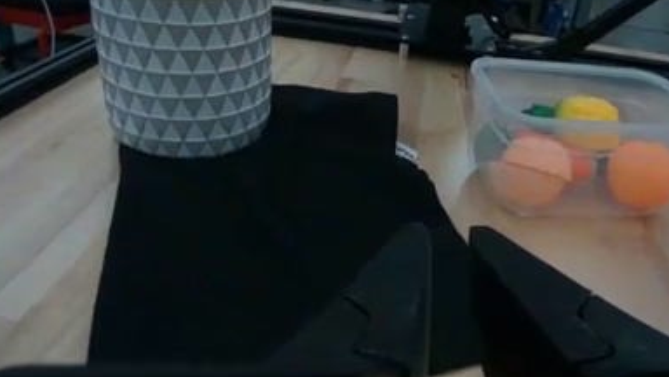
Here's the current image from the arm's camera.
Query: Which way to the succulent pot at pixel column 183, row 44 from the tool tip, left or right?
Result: left
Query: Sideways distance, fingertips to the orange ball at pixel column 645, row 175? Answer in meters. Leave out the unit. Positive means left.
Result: -0.170
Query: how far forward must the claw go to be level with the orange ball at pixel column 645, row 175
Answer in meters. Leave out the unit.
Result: 0.288
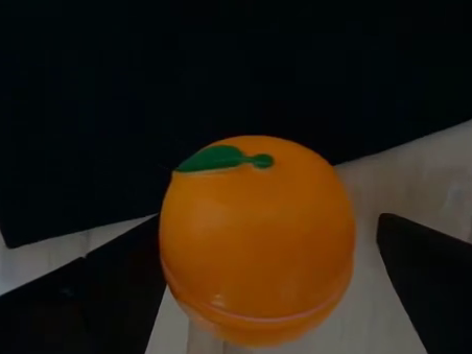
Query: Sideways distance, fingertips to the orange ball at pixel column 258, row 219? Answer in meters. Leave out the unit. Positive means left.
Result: +0.007
